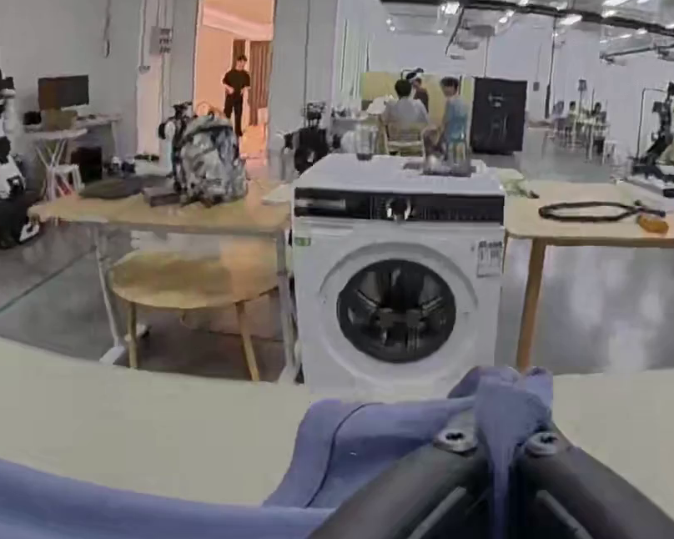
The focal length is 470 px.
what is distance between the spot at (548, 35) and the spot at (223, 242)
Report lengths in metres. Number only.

7.13

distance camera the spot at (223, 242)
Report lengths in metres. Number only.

2.11

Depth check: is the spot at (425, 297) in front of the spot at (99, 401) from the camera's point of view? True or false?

false

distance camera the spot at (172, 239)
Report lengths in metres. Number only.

2.13

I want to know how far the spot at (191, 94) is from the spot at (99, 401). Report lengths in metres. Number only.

6.12

